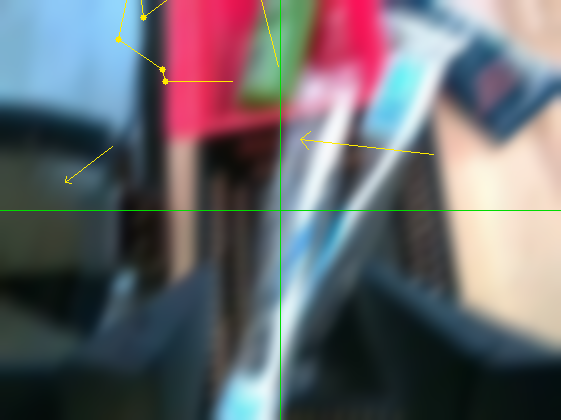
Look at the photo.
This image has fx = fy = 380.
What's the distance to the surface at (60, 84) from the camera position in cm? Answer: 132.7cm.
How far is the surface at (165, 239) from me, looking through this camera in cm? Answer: 24.2cm.
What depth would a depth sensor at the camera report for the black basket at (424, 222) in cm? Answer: 17.5cm.
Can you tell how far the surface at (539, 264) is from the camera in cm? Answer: 19.3cm.
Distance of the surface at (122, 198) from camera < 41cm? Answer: Yes.
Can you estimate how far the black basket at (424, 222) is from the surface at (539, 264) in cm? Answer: 6.8cm.
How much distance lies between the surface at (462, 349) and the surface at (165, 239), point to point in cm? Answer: 20.7cm.
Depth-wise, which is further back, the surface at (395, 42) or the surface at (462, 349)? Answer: The surface at (395, 42).
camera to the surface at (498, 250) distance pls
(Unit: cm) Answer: 19.8cm.
